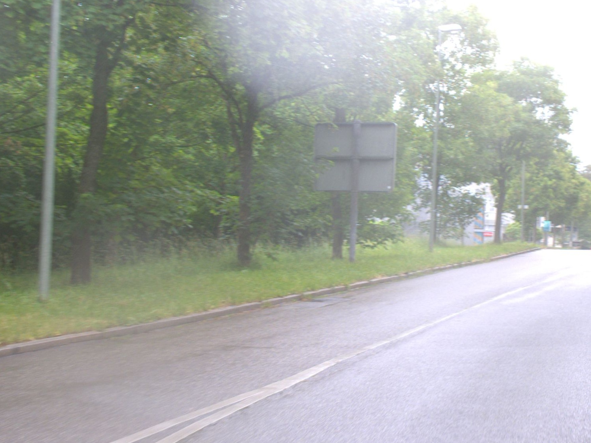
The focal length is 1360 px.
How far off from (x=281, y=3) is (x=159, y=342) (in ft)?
29.4

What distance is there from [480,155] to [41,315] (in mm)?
50818

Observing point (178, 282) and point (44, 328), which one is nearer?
point (44, 328)

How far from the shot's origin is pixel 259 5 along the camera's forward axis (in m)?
27.0

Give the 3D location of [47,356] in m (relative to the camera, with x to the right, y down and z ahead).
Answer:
(-2.71, 1.46, 14.89)

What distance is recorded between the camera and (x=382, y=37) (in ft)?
116

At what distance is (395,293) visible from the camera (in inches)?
1111

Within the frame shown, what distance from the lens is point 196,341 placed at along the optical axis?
1690 cm

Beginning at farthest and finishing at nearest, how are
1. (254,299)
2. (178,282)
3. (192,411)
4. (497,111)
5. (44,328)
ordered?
1. (497,111)
2. (178,282)
3. (254,299)
4. (44,328)
5. (192,411)

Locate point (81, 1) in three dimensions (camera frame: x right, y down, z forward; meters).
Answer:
(-3.42, -3.50, 21.74)

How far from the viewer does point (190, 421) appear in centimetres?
997

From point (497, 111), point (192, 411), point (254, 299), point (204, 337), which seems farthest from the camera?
point (497, 111)

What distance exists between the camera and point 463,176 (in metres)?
62.4

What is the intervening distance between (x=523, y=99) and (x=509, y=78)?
2.60m

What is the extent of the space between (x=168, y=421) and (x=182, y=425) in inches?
8.9

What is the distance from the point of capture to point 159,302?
68.5 feet

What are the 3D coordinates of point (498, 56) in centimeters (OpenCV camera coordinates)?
(1004, -812, 6697)

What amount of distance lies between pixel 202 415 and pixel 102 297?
35.7 feet

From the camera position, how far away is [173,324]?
62.2 feet

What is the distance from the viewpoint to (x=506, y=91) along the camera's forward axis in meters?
73.6

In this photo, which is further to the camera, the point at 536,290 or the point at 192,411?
the point at 536,290

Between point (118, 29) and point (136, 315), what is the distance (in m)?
5.48
